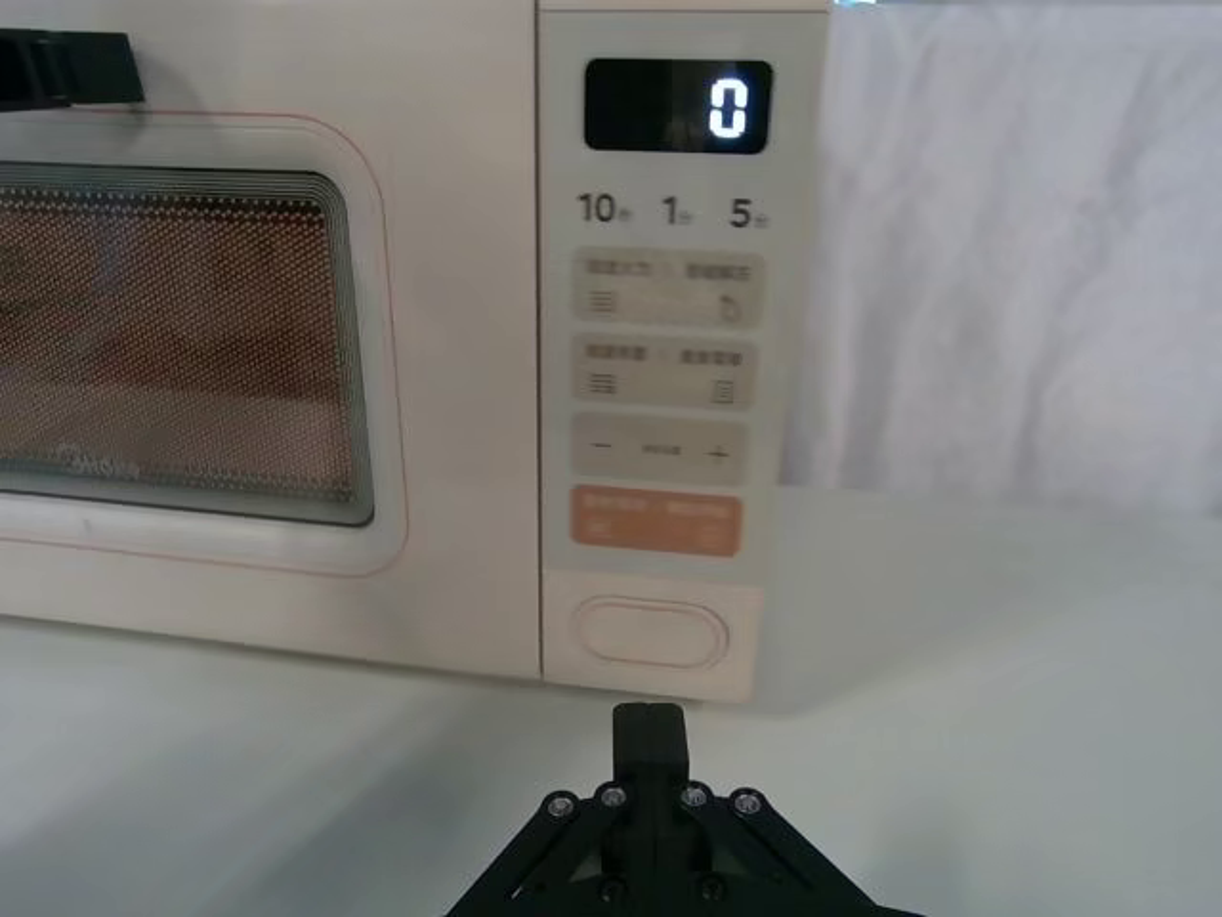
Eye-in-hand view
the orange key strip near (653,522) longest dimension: 5.9 cm.
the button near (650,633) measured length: 5.5 cm.
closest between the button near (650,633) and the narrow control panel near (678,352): The narrow control panel.
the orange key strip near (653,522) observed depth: 26.0 cm.
